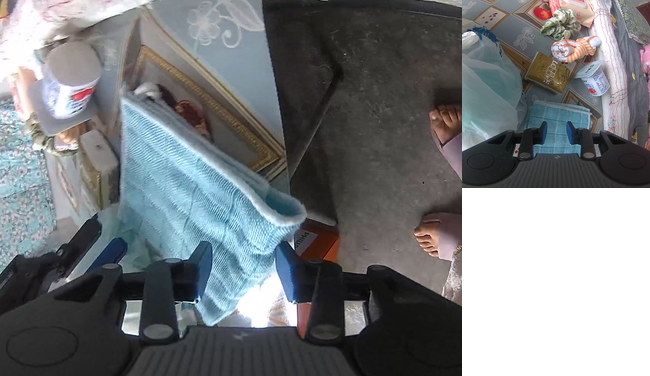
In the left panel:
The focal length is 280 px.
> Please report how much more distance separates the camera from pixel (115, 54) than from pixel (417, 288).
Close to 4.7 inches.
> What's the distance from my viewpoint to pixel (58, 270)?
Depth: 6.5 inches.
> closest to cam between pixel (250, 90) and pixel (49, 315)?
It's pixel (49, 315).
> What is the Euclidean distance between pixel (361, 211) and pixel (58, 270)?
Looks like 28.7 inches.
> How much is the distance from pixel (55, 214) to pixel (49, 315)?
The distance is about 84.8 inches.
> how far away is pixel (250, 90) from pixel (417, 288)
Best guess: 4.3 inches.
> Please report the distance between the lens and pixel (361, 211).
Roughly 28.2 inches.
